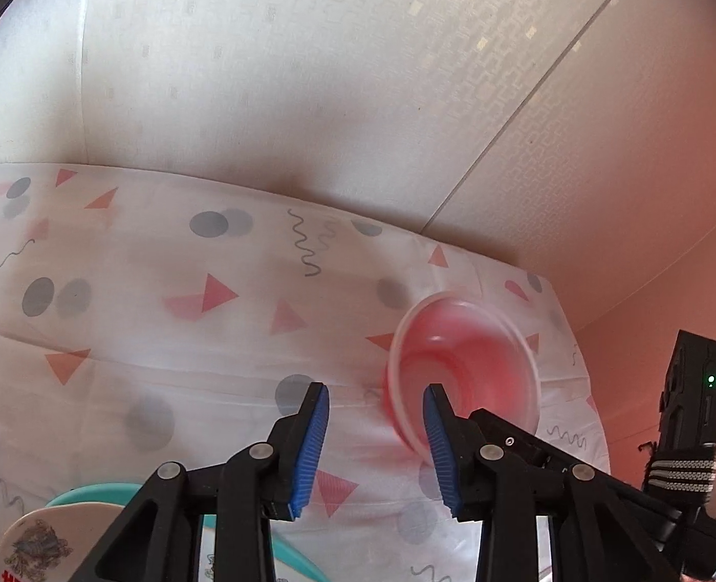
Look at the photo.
Operator: From the camera, how far is pixel 352,368? A rough figure will do.
Robot: 20 centimeters
Operator: Between pixel 355,406 and pixel 438,200, which is at greater depth?
Robot: pixel 438,200
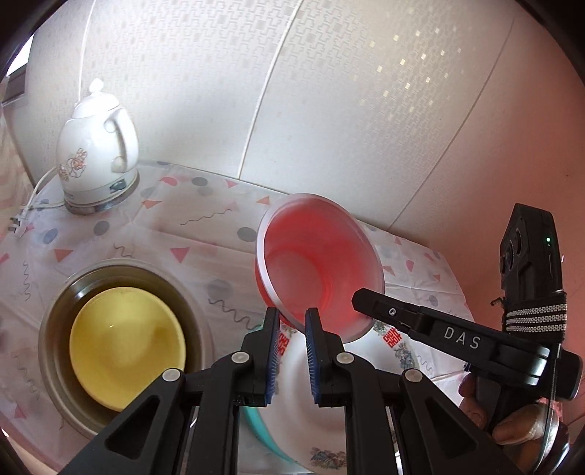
Operator: From the camera, how far is pixel 226,83? A rough figure will do.
Robot: 28 centimeters
Operator: Between pixel 391,255 and pixel 364,325, which is at greater depth?
Robot: pixel 391,255
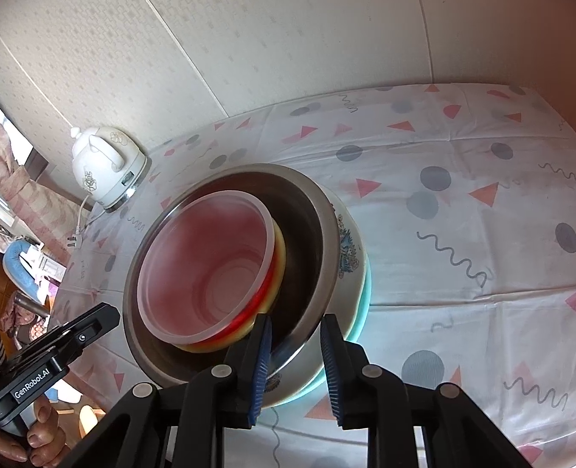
Operator: From the camera, how far is pixel 127,180? A rough figure will do.
Robot: 45 centimeters
Operator: Between pixel 457,269 and pixel 460,382, which is at greater depth?
Robot: pixel 457,269
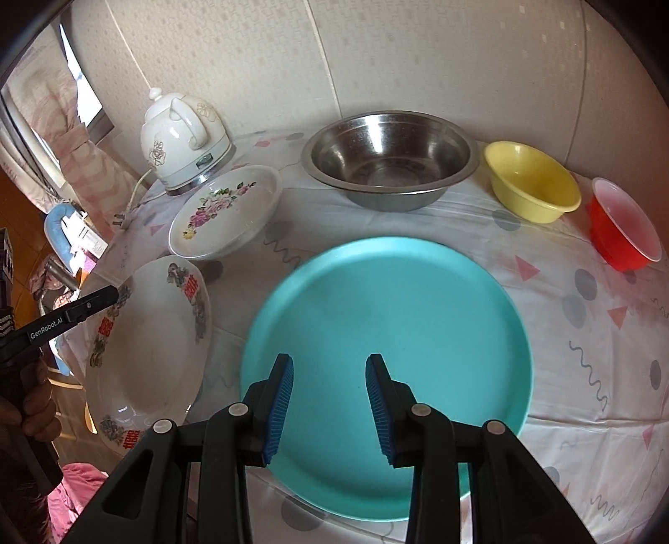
Operator: From the camera, how far is pixel 422,248? A rough figure will do.
Robot: 19 centimeters
Operator: Between pixel 427,106 and pixel 443,205, which is at greater depth?
Robot: pixel 427,106
